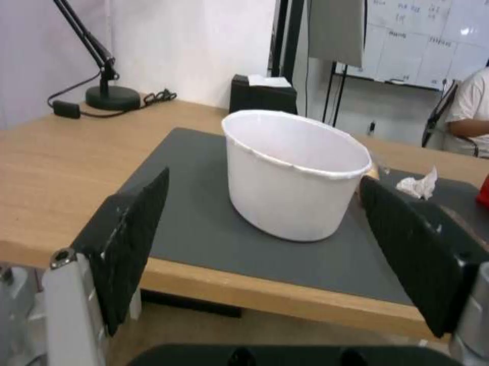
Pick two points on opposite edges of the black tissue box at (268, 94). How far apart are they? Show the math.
Physical size: about 19.2 cm
Edge pixels: (230, 93), (296, 95)
Size in pixels = sqrt((296 - 230)^2 + (95 - 93)^2) = 66 px
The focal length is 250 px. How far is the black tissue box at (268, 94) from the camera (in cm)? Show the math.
Depth = focal length * physical size / size in pixels = 250 * 19.2 / 66 = 72.7 cm
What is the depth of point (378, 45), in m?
2.526
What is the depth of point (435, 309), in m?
0.082
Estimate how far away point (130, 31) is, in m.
0.840
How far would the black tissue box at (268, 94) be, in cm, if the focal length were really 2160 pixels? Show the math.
Depth = focal length * physical size / size in pixels = 2160 * 19.2 / 66 = 628.4 cm
